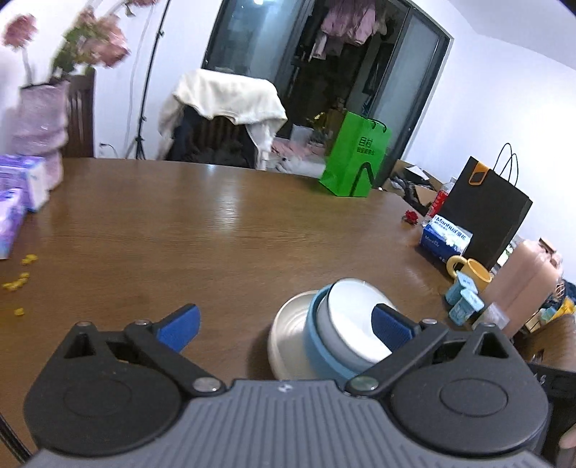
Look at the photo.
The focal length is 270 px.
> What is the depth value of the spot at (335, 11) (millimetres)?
Relative to the camera, the spot at (335, 11) sits at a depth of 2412 mm.
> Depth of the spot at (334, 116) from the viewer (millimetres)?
Seen from the camera, the spot at (334, 116) lies at a depth of 4094 mm.
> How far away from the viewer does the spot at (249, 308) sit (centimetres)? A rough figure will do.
The spot at (249, 308) sits 40 cm from the camera.
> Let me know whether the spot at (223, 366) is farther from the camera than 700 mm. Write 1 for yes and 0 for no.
0
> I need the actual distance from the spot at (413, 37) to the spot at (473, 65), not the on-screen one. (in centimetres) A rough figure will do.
A string stretched from the spot at (413, 37) to the spot at (473, 65) would measure 93 cm.
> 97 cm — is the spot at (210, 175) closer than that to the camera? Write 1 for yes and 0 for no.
1
